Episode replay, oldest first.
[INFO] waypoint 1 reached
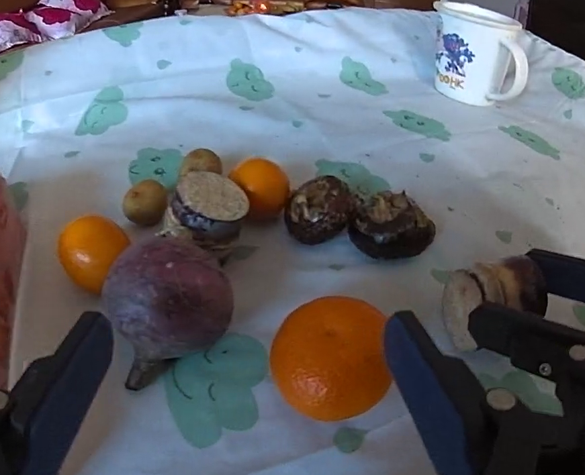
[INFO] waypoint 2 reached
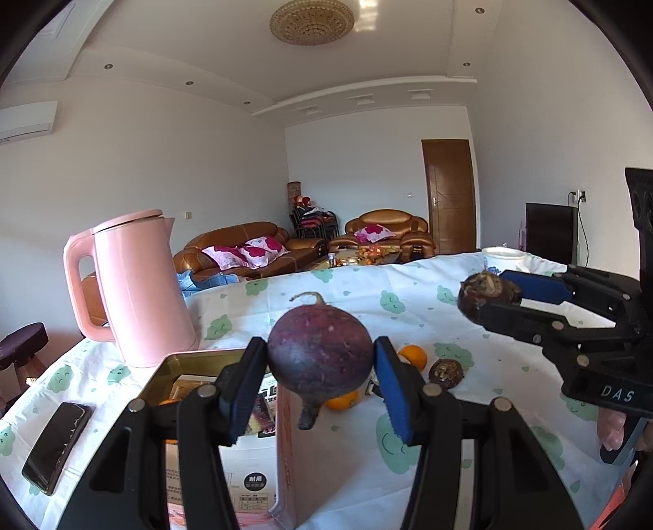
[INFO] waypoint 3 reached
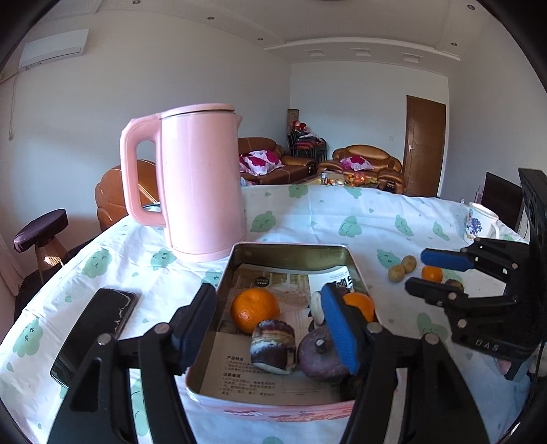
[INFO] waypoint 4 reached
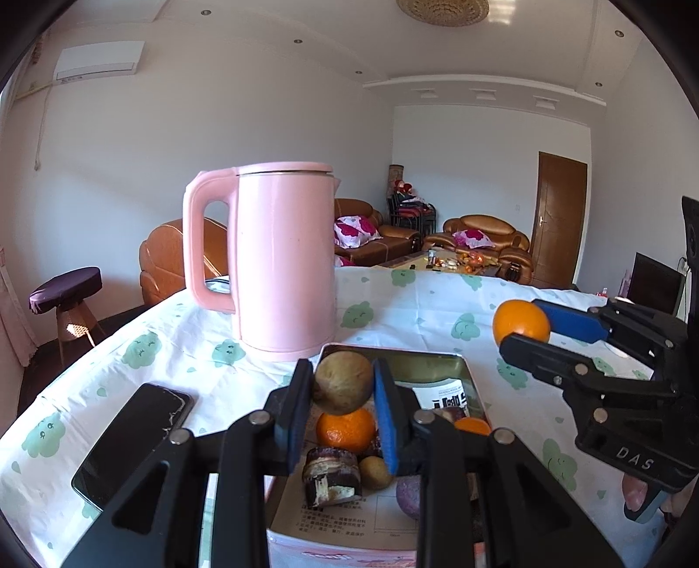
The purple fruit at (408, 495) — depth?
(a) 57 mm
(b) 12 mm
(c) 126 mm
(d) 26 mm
(c)
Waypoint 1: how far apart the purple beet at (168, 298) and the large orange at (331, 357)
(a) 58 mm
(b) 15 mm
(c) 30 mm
(a)
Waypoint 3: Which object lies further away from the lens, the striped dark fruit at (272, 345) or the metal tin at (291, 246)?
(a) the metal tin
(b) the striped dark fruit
(a)
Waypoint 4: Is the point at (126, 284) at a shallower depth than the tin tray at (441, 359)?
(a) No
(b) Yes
(a)
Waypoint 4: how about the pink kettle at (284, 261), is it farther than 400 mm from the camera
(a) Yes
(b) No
(b)
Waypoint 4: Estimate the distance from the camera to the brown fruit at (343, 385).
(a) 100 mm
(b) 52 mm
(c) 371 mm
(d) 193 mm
(a)
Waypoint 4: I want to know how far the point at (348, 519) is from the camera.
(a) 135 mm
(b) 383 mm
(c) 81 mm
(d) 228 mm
(a)
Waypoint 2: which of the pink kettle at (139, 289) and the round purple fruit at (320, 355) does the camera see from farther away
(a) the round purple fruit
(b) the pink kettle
(b)
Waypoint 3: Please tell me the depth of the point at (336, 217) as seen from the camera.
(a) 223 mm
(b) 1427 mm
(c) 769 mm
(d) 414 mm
(d)
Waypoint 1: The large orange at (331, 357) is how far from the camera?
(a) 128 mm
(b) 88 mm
(a)
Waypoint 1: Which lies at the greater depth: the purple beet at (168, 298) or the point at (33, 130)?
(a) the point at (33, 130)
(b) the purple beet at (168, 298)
(a)
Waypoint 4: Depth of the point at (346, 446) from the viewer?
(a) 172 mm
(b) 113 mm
(a)
